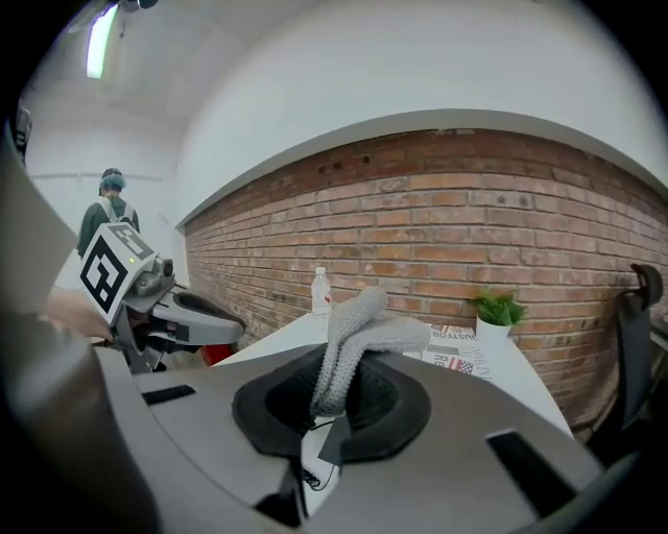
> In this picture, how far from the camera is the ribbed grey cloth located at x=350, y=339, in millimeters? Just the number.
90
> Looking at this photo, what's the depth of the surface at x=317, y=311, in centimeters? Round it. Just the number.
53
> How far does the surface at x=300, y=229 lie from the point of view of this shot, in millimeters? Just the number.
696
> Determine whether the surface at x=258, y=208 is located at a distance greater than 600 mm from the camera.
yes
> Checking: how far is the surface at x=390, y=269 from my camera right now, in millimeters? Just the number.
528
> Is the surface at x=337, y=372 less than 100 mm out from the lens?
yes
